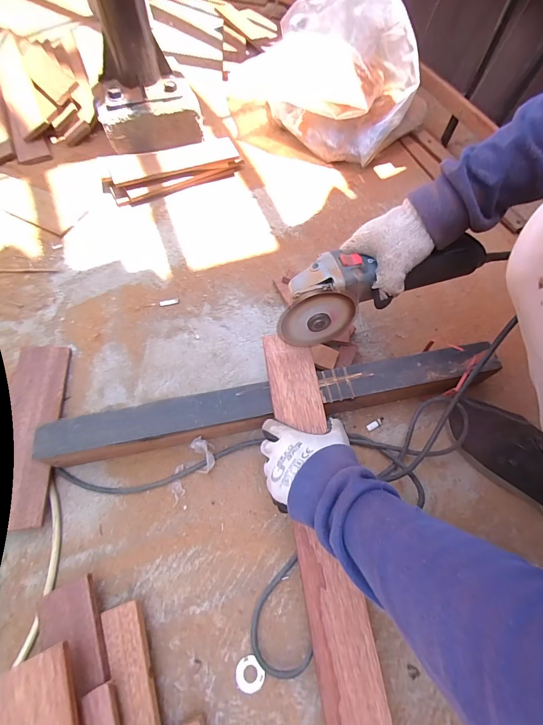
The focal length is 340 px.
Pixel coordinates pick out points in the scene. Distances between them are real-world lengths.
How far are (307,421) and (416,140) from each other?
0.776m

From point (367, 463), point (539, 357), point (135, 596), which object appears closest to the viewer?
point (539, 357)

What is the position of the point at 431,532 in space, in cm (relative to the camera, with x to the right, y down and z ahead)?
(11.5, 12.1, 24.3)

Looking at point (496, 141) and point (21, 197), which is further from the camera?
point (21, 197)

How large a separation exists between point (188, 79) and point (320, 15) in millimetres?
360

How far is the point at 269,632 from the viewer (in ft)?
1.309

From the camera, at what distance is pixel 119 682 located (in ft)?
1.166

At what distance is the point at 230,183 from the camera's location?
75.3 centimetres

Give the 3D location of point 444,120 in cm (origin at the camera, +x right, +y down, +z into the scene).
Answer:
(44.9, -63.0, 88.5)

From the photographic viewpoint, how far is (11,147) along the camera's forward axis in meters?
0.739

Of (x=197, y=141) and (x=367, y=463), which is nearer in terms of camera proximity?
(x=367, y=463)

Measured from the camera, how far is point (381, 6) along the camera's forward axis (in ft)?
2.270

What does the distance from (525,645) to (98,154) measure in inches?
37.45

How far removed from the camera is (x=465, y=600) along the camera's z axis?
0.184 metres

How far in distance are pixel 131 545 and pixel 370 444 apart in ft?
1.140

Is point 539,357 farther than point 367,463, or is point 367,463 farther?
point 367,463

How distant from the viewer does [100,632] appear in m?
0.368

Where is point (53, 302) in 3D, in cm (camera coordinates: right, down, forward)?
(-37.9, -10.3, 59.1)

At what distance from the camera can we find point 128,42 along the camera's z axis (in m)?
0.647

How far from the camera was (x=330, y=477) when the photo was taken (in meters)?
0.345

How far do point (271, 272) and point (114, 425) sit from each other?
37.9 centimetres

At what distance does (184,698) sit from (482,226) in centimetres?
62.6

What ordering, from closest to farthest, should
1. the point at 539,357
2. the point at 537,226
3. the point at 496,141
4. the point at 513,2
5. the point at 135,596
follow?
1. the point at 537,226
2. the point at 539,357
3. the point at 496,141
4. the point at 135,596
5. the point at 513,2
